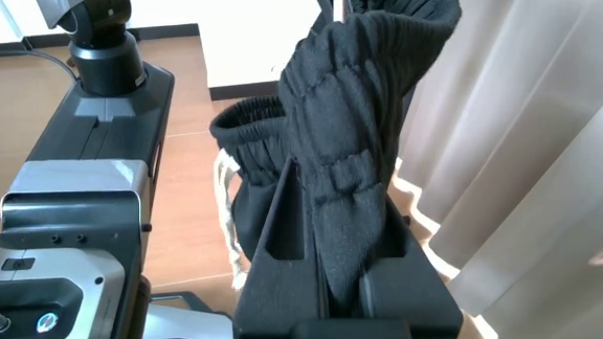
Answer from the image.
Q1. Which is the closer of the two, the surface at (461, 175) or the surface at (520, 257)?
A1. the surface at (520, 257)

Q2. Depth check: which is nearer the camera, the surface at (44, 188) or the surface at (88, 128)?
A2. the surface at (44, 188)

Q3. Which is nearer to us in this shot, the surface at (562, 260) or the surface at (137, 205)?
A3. the surface at (137, 205)

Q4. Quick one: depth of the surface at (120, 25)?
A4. about 451 mm

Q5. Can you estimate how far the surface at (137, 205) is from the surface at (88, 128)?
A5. about 152 mm

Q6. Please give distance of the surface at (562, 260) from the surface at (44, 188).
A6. about 1108 mm

